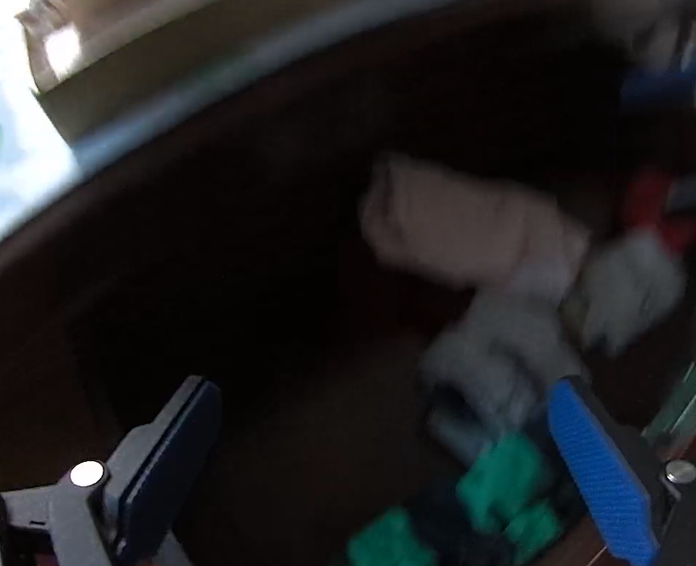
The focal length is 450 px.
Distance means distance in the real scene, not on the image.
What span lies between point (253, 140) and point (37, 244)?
0.078 metres

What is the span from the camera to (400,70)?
0.152 metres

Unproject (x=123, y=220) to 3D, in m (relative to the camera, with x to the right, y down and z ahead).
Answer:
(-0.072, -0.019, 0.127)

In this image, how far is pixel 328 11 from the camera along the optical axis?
0.143 m

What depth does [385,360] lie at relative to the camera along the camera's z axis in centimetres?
22.8

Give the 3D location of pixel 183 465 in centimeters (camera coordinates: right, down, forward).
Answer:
(-3.6, 3.9, 8.5)

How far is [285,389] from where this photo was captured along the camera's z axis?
224 millimetres

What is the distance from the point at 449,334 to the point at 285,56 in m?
0.158

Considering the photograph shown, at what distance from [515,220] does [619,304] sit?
77mm

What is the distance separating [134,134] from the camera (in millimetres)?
118

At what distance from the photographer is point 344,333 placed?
9.32 inches

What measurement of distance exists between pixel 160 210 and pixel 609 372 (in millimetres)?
233

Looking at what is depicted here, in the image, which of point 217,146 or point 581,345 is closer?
point 217,146

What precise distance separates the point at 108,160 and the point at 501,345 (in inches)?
7.62

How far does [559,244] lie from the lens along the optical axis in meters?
0.229

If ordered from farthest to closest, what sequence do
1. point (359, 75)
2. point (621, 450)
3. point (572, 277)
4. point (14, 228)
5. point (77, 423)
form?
point (572, 277), point (77, 423), point (359, 75), point (14, 228), point (621, 450)

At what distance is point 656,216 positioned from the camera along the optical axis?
232mm

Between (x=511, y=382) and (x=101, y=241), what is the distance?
7.32 inches

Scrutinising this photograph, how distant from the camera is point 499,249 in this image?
0.758 feet

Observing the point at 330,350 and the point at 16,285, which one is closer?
the point at 16,285

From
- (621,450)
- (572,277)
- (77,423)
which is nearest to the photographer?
(621,450)

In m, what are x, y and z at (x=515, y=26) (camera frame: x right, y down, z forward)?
(0.076, -0.118, 0.168)
